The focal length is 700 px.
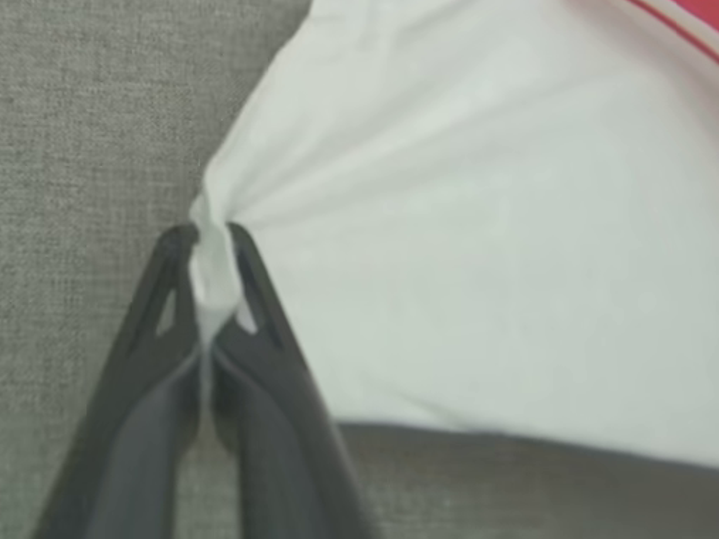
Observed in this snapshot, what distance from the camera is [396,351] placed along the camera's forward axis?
0.497 ft

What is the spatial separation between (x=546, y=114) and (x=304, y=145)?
6.7 centimetres

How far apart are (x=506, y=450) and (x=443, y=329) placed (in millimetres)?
28

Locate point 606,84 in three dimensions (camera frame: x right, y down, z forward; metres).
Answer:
(0.063, -0.049, 0.197)

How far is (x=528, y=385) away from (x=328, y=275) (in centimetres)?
4.8

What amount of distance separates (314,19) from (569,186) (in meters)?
0.073

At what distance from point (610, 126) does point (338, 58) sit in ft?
0.240

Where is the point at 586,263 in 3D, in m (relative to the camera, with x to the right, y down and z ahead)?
(0.050, -0.002, 0.177)

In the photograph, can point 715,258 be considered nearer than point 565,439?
No

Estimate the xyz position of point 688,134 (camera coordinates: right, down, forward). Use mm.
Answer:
(83, -36, 202)

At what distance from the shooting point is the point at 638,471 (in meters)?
0.171

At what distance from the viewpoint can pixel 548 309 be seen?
0.170 meters

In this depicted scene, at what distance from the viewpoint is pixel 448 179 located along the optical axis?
166 millimetres

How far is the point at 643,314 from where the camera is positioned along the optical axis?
17.9 centimetres

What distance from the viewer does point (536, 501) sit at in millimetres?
157

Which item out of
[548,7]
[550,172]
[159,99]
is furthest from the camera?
[548,7]

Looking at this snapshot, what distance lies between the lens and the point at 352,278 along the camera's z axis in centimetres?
15.1

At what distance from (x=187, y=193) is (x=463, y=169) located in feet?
0.210

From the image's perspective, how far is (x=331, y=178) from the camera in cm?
15.2

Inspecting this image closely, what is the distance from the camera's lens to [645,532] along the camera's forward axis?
0.539 ft

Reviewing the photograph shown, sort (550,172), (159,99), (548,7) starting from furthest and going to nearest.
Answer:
(548,7)
(550,172)
(159,99)
